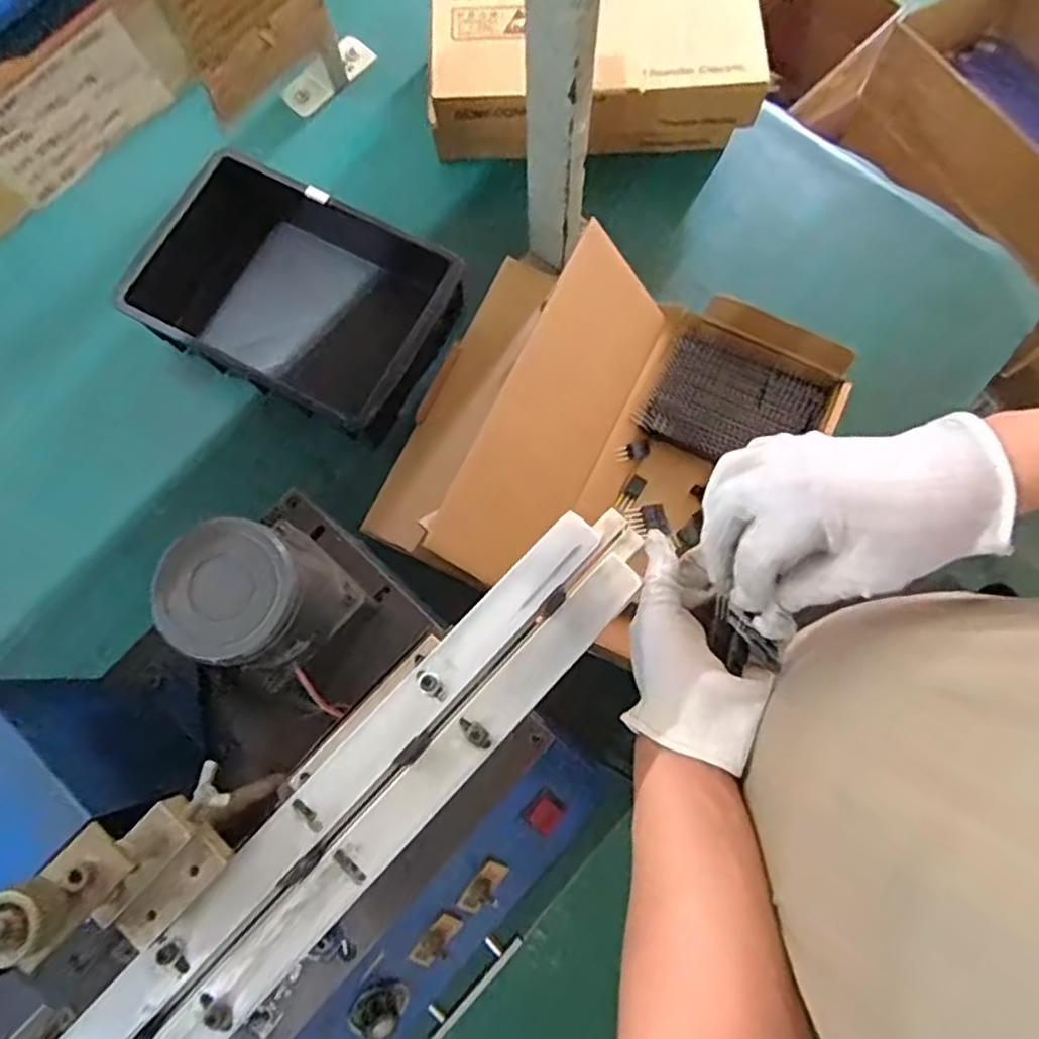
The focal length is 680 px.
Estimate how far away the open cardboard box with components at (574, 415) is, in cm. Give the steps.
Opposite edges: (600, 223), (426, 564)
Actual size ≈ 36.7 cm
Size in the image = sqrt((600 - 426)^2 + (564 - 223)^2) = 383 px
Distance = focal length * actual size / size in the image = 680 * 36.7 / 383 = 65.2 cm
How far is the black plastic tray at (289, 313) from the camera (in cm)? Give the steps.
Opposite edges: (161, 224), (434, 359)
Actual size ≈ 31.5 cm
Size in the image = sqrt((434 - 161)^2 + (359 - 224)^2) = 305 px
Distance = focal length * actual size / size in the image = 680 * 31.5 / 305 = 70.2 cm
